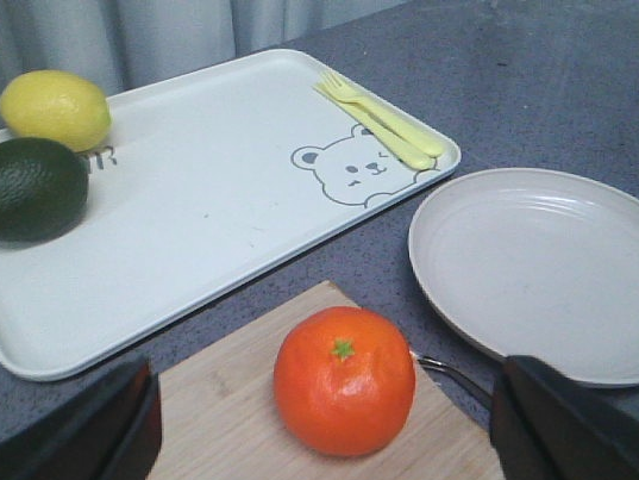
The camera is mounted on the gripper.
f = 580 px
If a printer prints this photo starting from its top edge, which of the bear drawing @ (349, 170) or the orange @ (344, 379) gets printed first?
the bear drawing
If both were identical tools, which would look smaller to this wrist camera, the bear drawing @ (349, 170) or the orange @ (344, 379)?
the bear drawing
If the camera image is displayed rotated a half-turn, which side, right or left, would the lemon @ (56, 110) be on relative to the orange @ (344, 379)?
right
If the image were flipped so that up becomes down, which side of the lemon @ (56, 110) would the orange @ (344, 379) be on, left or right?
right
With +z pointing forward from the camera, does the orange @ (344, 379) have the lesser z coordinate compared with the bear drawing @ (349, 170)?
yes
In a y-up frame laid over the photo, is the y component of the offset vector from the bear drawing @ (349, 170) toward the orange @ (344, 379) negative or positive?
negative
